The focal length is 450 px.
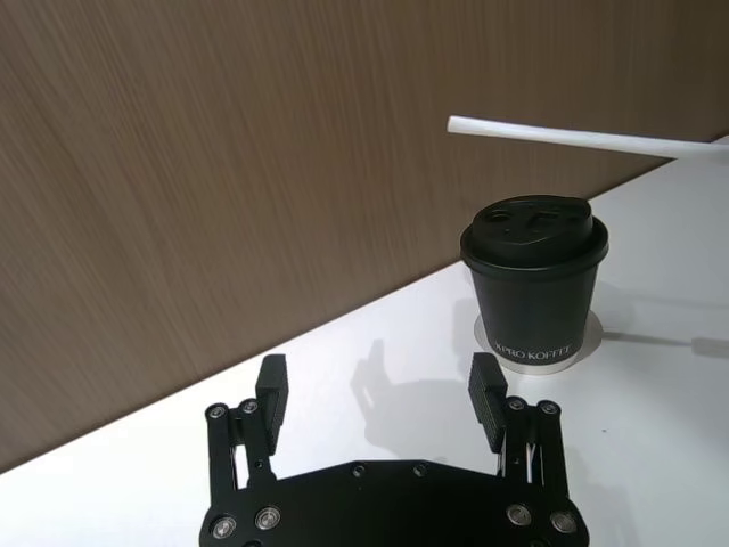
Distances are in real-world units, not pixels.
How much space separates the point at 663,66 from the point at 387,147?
14.18 inches

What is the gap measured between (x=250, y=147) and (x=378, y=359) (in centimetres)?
19.0

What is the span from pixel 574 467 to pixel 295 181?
0.273 meters

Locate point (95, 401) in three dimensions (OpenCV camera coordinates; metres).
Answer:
(-0.212, 0.100, 0.352)

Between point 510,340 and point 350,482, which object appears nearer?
point 350,482

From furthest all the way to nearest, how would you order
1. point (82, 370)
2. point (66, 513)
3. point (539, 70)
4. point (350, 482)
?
point (539, 70) > point (82, 370) > point (66, 513) > point (350, 482)

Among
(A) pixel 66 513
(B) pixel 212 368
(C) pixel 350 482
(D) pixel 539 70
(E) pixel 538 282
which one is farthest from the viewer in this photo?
(D) pixel 539 70

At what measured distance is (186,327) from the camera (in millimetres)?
364

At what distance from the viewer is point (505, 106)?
0.423m

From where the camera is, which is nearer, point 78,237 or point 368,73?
point 78,237

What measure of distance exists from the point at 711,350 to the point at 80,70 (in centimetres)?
44.1

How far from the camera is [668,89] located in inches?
20.39

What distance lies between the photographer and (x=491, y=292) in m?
0.283

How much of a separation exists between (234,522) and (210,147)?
0.882ft

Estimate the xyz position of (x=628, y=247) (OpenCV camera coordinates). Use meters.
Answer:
(0.250, -0.026, 0.420)

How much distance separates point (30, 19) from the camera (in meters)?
0.251

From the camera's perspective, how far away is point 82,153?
28.6 cm

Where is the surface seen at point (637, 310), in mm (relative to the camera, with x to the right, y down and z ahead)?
(212, 27, 344)

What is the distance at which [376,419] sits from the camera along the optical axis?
1.001ft

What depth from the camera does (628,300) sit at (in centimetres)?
35.6

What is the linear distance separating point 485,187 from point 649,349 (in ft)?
0.702

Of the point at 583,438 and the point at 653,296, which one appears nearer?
the point at 583,438

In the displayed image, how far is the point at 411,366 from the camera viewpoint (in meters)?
0.344
